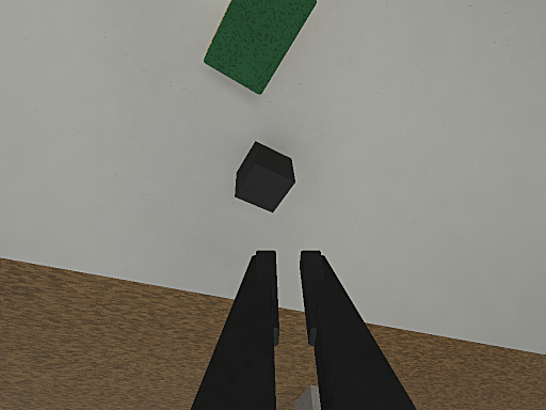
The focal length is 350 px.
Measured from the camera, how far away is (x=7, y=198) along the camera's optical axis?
47.8cm

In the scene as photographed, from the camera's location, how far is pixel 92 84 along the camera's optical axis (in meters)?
0.387

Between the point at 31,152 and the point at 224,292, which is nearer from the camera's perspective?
the point at 31,152

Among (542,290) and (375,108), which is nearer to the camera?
(375,108)

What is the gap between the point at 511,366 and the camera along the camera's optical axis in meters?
2.290

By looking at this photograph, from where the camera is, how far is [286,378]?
2.253 m

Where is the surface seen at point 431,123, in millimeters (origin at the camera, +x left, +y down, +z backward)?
(-198, -102, -435)

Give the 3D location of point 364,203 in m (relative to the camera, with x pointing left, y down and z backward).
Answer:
(-0.134, -0.002, -0.512)

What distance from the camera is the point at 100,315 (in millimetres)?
1742

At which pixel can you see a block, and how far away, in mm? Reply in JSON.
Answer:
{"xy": [265, 177], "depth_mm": 410}

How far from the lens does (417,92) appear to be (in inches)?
16.12

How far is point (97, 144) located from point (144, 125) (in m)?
0.068

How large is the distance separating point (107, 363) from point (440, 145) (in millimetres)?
2219

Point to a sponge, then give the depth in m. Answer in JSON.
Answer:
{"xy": [256, 38], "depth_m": 0.333}

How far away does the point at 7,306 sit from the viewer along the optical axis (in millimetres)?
1667

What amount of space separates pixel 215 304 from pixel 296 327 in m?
0.473

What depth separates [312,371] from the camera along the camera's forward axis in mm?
2205

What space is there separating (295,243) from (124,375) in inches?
82.00

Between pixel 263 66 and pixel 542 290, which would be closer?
pixel 263 66
